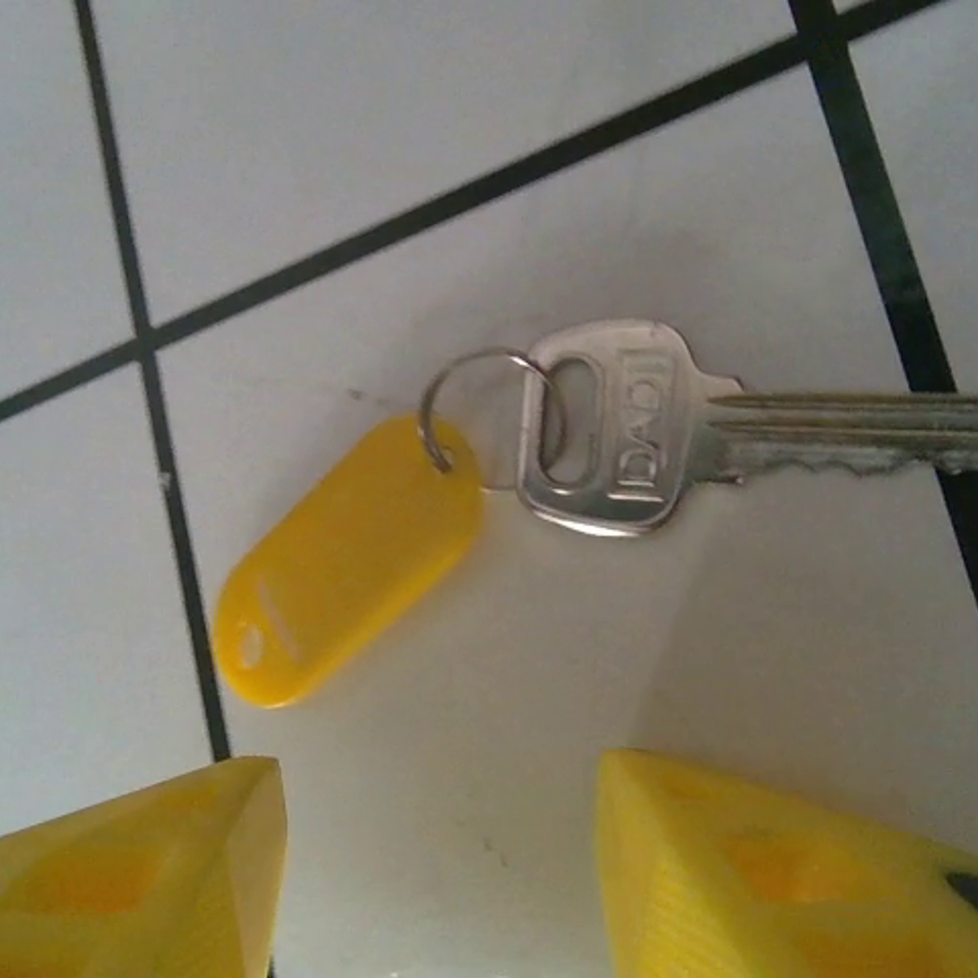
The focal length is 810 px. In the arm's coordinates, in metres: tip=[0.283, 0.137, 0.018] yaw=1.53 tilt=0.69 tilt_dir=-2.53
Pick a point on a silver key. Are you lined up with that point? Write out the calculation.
Silver key: pixel (626, 437)
Going straight down, the gripper lands at: (471, 774)
Error right in the image ≈ 0.021 m
Error up in the image ≈ 0.041 m
Image right, in the arm's axes = (cos(yaw), sin(yaw)) = (cos(1.53), sin(1.53)) = (0.041, 0.999)
Image up, in the arm's axes = (-sin(yaw), cos(yaw)) = (-0.999, 0.041)
Move = error right * image right + error up * image up = 0.021 * (0.041, 0.999) + 0.041 * (-0.999, 0.041) = (-0.040, 0.023) m
Goal = tip + move = (0.283, 0.137) + (-0.040, 0.023) = (0.243, 0.160) m
Distance to move = sqrt((-0.040)^2 + 0.023^2) = 0.046 m
Lined up (within 0.02 m)? 0.046 >= 0.02, so no
